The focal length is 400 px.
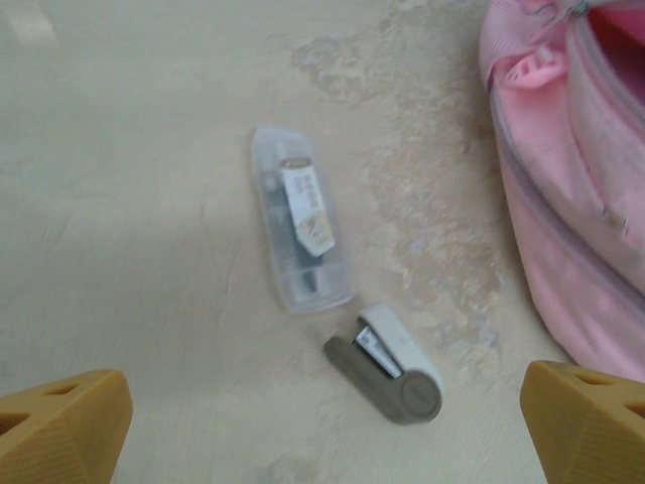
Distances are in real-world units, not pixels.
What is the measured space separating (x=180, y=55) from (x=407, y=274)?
0.241 m

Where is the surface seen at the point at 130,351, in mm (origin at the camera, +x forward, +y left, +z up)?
(214, 103, -59)

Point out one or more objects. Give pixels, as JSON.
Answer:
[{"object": "clear case", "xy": [299, 234]}]

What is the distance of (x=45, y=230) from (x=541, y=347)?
318 millimetres

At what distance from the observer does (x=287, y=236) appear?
0.241 m

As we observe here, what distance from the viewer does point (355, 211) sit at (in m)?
0.277

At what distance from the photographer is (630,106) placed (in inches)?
7.83

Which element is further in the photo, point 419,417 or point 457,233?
point 457,233

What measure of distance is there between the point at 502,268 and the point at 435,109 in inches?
5.82

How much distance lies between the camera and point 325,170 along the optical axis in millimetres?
287

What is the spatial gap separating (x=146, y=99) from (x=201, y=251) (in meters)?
0.128

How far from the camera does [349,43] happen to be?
352 mm

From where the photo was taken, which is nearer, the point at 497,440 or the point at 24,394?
the point at 24,394

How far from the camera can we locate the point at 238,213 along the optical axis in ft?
0.850

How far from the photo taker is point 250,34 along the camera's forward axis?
1.090 ft

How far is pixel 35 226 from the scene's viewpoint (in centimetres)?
23.5

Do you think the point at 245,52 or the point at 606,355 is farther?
the point at 245,52

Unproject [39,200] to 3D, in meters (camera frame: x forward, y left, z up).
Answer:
(0.241, 0.172, 0.026)
